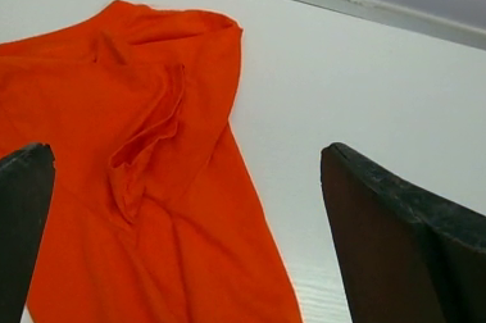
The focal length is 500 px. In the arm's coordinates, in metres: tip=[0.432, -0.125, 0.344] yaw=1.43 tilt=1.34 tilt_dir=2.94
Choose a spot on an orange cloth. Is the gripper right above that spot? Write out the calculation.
Orange cloth: at (162, 296)
Going straight down, the gripper lands at: (109, 268)
Offset right in the picture ≈ 0.048 m
Offset up in the picture ≈ -0.023 m
Picture right, in the arm's axes = (cos(yaw), sin(yaw)) = (cos(1.43), sin(1.43)) = (0.140, 0.990)
Picture up, in the arm's axes = (-sin(yaw), cos(yaw)) = (-0.990, 0.140)
Move = offset right · picture right + offset up · picture up = 0.048 · (0.140, 0.990) + (-0.023) · (-0.990, 0.140) = (0.029, 0.044) m
New position = tip + move = (0.432, -0.125) + (0.029, 0.044) = (0.461, -0.081) m
Length of the move = √(0.029² + 0.044²) = 0.053 m
Lined up (within 0.02 m)? 0.053 ≥ 0.02, so no
